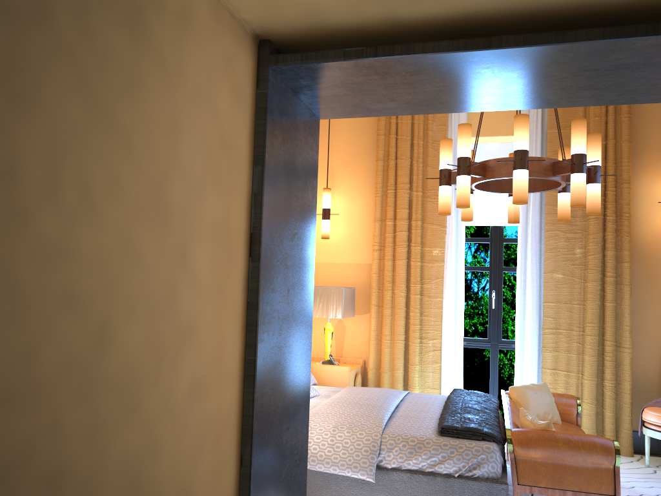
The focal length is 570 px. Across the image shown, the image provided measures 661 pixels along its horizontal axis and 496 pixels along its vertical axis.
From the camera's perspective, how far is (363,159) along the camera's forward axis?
242 inches

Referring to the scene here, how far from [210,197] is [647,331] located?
504cm

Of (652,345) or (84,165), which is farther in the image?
(652,345)

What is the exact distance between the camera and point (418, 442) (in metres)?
3.43

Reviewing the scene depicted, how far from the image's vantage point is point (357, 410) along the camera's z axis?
3.86 m

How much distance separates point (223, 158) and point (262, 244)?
0.32 metres

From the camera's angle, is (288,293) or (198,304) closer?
(198,304)

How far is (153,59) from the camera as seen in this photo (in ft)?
4.24

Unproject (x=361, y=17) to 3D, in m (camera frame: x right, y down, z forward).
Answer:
(0.09, -0.71, 1.68)

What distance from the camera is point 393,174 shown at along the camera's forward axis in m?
5.83

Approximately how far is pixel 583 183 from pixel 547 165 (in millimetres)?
267

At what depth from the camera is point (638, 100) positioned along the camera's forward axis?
2.04 meters

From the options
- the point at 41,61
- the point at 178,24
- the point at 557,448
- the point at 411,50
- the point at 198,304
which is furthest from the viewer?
the point at 557,448

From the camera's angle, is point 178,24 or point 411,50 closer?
point 178,24

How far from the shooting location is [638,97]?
2.01 m

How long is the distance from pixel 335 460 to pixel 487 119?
388 centimetres

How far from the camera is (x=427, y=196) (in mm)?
5770

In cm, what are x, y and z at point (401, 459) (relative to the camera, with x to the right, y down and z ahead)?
(42, 119, 342)

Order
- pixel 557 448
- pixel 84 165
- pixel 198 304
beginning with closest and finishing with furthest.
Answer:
pixel 84 165 → pixel 198 304 → pixel 557 448

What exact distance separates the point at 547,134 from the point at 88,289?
17.6 feet

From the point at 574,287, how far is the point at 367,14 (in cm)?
442

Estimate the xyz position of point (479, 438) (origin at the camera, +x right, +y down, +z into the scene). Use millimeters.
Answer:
(888, 1062, 3401)

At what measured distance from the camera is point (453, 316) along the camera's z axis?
5691 millimetres
